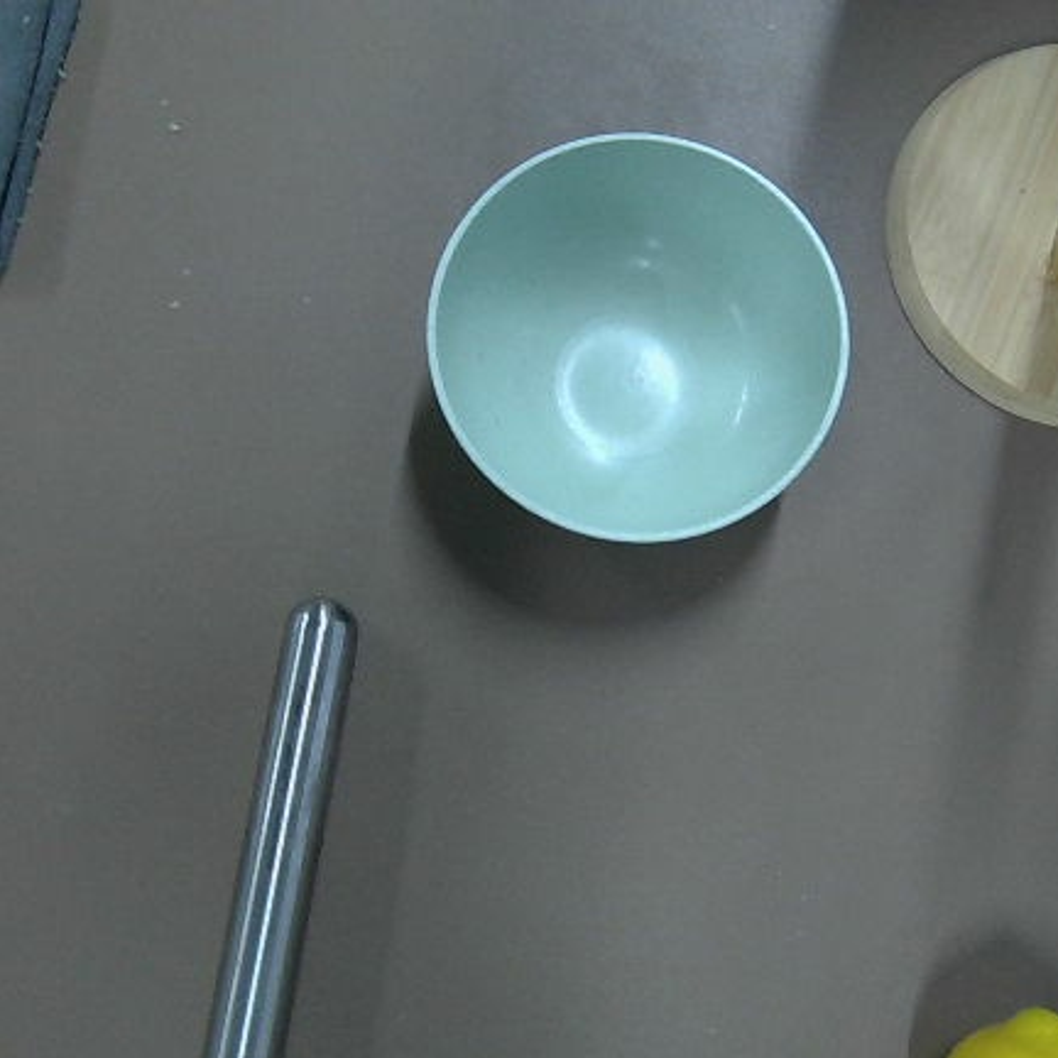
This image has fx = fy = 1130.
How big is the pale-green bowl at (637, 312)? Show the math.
Actual size ≈ 13.2 cm
Edge pixels: (429, 337), (846, 337)
Apparent size = 846 - 429 = 417 px
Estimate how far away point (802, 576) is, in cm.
40.7
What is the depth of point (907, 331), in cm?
42.2
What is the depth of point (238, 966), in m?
0.359
